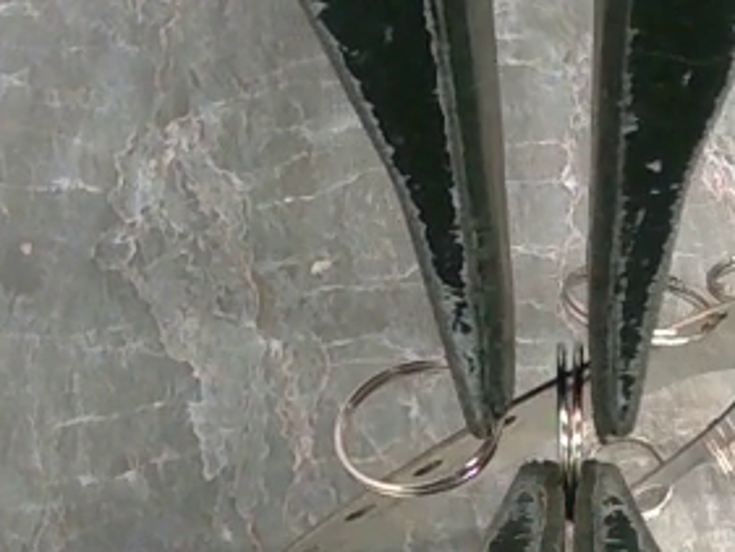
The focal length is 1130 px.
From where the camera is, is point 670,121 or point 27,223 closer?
point 670,121

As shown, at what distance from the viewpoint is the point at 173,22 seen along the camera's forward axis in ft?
1.071

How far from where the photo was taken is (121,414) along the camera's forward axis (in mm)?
292

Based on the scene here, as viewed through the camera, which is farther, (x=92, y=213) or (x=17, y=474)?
(x=92, y=213)

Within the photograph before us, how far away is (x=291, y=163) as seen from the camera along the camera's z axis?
0.310m

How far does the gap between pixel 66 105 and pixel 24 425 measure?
3.37 inches

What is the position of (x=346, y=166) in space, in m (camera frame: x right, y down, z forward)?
(-0.004, -0.029, 0.308)

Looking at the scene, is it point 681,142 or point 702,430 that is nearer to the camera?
point 681,142

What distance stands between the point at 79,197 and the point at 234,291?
1.88 inches

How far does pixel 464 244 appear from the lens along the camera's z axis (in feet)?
0.372

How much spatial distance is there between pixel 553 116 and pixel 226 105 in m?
0.087

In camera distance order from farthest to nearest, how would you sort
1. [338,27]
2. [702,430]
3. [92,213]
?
[92,213]
[702,430]
[338,27]

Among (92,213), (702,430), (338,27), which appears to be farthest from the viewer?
(92,213)

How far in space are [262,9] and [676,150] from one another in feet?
0.779

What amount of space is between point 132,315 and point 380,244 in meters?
0.064

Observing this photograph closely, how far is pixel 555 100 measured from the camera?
31.0cm

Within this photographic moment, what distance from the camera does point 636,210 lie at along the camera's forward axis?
0.108m

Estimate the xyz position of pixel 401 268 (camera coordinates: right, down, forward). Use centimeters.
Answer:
(1.0, -0.2, 29.8)

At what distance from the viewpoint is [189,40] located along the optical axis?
324mm

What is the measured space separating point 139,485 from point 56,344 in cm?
4.2

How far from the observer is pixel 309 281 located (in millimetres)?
299

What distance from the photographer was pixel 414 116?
104mm

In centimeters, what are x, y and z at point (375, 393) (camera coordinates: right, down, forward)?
(0.3, 3.0, 28.7)
